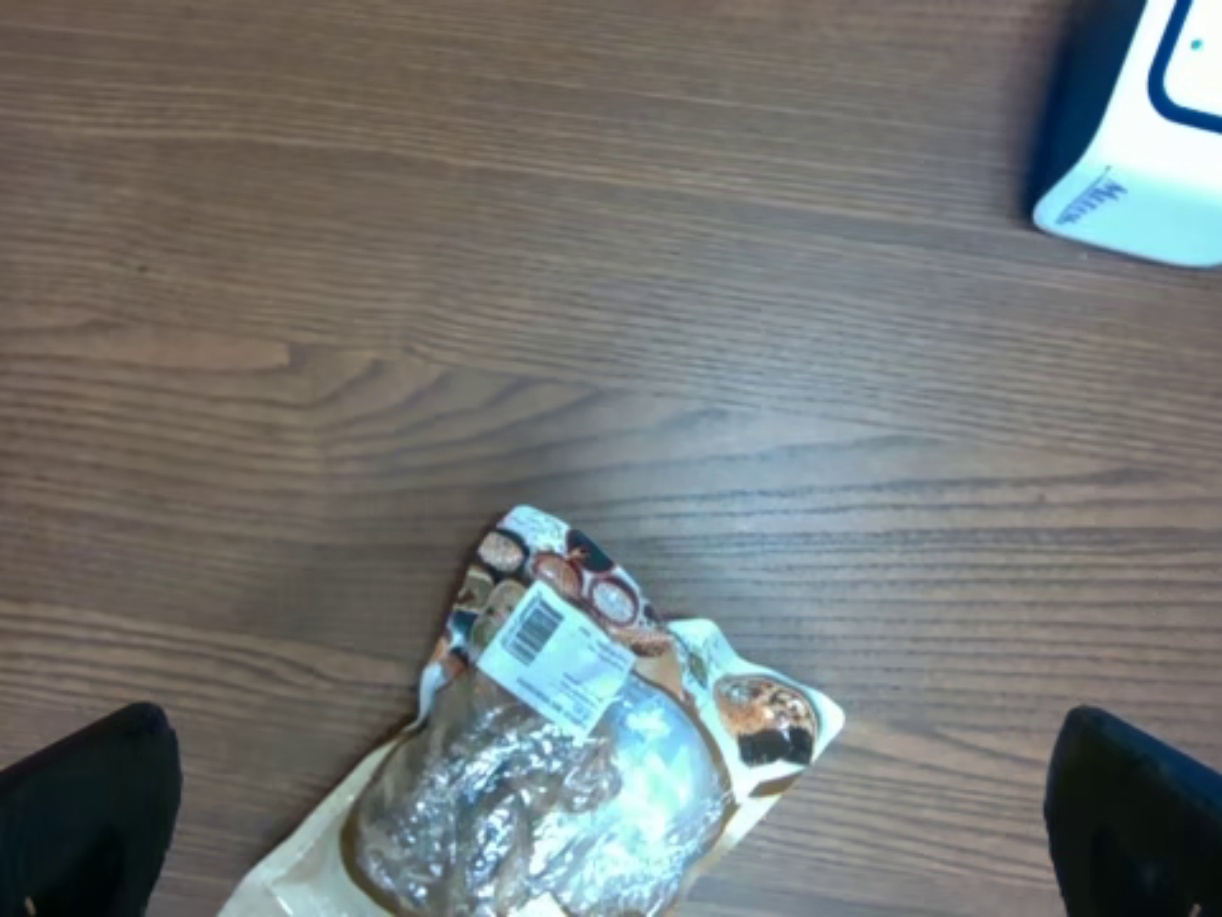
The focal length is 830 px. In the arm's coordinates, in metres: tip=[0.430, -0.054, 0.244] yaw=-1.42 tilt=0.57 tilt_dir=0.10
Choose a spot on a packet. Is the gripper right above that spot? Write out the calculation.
Packet: pixel (602, 750)
Going straight down, the gripper lands at: (580, 614)
Error right in the picture ≈ 0.009 m
Error up in the picture ≈ -0.050 m
Picture right, in the arm's axes = (cos(yaw), sin(yaw)) = (cos(-1.42), sin(-1.42)) = (0.150, -0.989)
Picture up, in the arm's axes = (-sin(yaw), cos(yaw)) = (0.989, 0.150)
Move = error right × picture right + error up × picture up = 0.009 × (0.150, -0.989) + (-0.050) × (0.989, 0.150) = (-0.048, -0.016) m
Target = tip + move = (0.430, -0.054) + (-0.048, -0.016) = (0.382, -0.070) m
Length of the move = √((-0.048)² + (-0.016)²) = 0.051 m
Lined up (within 0.02 m)? 0.051 ≥ 0.02, so no
